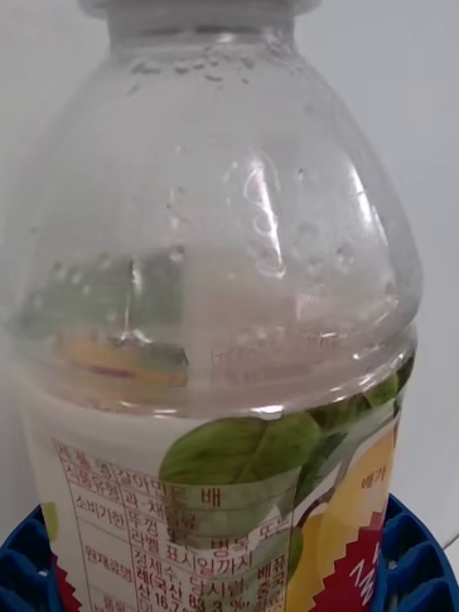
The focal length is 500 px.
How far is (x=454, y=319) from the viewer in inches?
13.34

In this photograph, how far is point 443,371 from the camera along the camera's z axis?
1.180ft

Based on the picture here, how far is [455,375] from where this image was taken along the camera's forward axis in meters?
0.378

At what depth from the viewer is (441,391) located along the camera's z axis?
1.218ft
